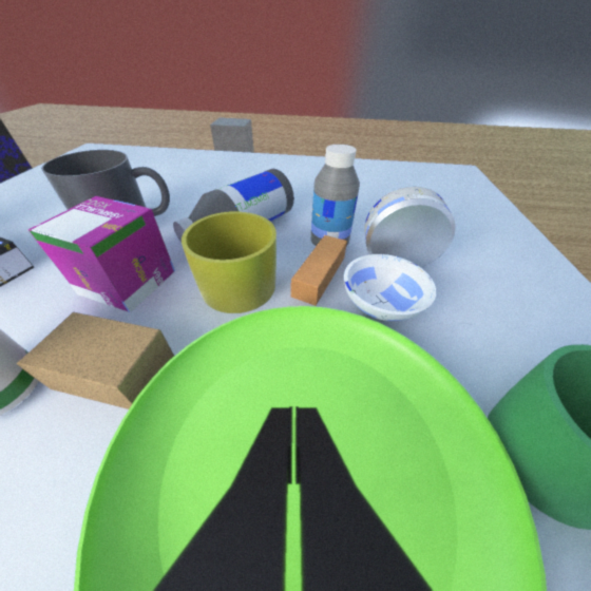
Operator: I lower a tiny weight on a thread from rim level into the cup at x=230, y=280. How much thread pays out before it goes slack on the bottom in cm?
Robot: 6.1 centimetres
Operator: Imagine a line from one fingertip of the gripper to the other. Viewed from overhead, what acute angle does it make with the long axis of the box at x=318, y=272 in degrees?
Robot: 64°
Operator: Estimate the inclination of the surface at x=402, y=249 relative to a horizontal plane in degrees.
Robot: 90°
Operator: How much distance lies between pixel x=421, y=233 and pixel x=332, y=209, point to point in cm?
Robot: 9.4 centimetres
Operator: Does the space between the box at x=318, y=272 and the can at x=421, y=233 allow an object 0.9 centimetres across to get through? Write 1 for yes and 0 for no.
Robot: 1
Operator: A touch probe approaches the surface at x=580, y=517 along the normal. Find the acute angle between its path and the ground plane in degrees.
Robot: 5°
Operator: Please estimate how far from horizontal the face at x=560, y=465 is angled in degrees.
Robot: 88°
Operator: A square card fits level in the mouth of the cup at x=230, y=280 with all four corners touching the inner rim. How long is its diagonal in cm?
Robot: 7.4 centimetres
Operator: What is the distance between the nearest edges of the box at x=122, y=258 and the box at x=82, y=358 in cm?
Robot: 3.4 centimetres
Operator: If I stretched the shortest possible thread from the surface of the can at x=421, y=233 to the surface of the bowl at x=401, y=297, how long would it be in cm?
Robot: 1.4 centimetres
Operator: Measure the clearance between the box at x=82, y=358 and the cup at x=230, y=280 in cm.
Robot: 5.4 centimetres
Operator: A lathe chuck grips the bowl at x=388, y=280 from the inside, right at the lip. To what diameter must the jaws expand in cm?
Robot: 7.5 centimetres
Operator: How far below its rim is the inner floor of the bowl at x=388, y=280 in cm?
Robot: 2.9 centimetres
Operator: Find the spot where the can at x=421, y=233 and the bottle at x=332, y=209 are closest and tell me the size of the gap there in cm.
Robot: 1.9 centimetres
